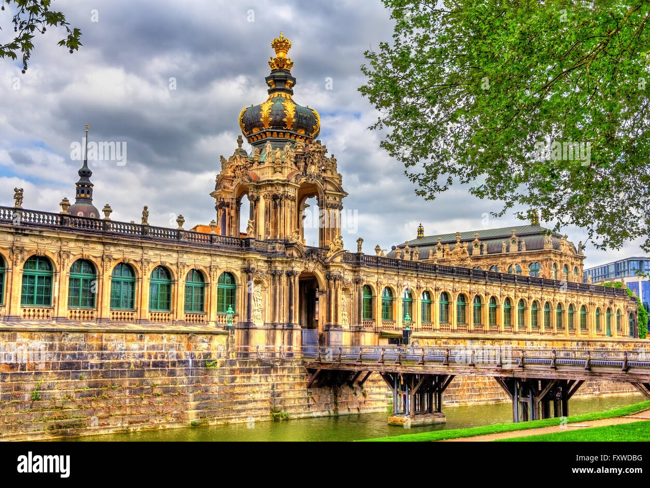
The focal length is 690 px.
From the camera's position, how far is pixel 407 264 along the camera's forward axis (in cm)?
5568

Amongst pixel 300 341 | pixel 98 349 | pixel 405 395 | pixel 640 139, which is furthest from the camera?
pixel 300 341

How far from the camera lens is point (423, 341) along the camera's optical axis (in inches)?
2075

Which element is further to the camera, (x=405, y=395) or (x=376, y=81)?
(x=405, y=395)

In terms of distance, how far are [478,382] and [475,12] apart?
35.9 metres

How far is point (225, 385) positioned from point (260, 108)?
21.7m

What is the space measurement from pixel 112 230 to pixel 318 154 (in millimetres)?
16314

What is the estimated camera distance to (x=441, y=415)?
38.2 meters

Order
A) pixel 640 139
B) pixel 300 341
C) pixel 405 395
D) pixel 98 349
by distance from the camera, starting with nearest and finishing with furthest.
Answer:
pixel 640 139 < pixel 98 349 < pixel 405 395 < pixel 300 341

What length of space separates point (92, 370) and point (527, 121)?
21549mm

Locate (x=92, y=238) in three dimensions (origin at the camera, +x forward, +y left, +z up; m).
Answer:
(37.18, 12.42, 0.29)

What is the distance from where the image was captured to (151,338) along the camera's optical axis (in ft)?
112

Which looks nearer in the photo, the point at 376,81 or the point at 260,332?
the point at 376,81

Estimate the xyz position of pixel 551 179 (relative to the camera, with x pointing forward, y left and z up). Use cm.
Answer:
(1754, -573, 163)

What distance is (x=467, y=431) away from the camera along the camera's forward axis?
61.4ft

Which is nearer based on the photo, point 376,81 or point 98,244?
point 376,81

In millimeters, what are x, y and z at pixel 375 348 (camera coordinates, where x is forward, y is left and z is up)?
(39606, -2867, -5957)

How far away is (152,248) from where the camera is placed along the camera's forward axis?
39.8 m

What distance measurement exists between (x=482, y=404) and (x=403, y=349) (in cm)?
1317

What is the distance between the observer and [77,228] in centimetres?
3665

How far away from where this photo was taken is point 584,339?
72.6 m

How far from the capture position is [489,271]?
208 feet

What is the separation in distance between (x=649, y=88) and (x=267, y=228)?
31.1m
